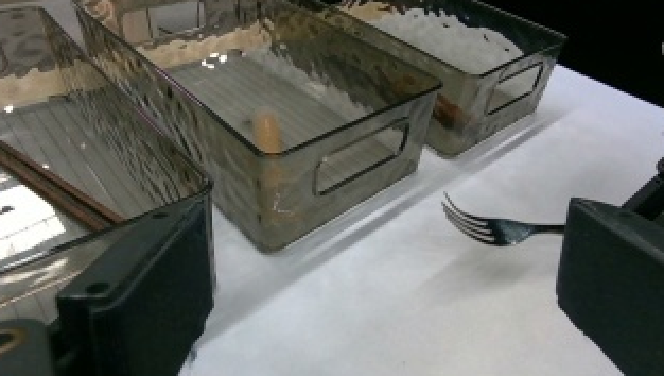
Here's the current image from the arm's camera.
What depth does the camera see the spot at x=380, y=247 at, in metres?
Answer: ~0.298m
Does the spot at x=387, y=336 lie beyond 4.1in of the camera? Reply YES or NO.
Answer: YES
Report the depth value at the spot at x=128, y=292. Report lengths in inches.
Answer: ~2.7in
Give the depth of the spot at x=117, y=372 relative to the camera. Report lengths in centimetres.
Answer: ~6.7cm
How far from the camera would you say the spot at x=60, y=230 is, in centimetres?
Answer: ~28.2cm
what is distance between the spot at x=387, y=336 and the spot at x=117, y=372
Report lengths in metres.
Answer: ~0.198m
